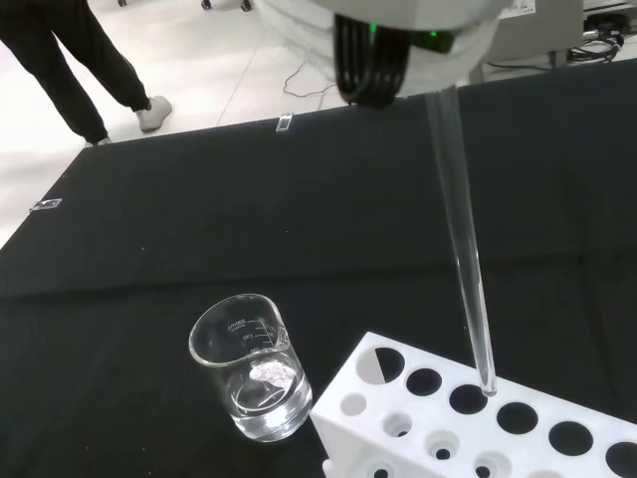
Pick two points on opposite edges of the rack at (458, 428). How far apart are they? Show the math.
Actual size ≈ 15.0 cm
Edge pixels: (315, 404), (578, 404)
Size in pixels = 578 - 315 = 263 px
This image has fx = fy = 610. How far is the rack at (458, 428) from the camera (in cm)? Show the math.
Depth = focal length × actual size / size in pixels = 610 × 15.0 / 263 = 34.8 cm
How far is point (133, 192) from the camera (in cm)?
83.0
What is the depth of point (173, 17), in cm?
409.8
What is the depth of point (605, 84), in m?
0.736
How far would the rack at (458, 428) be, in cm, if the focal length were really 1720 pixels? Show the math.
Depth = focal length × actual size / size in pixels = 1720 × 15.0 / 263 = 98.1 cm
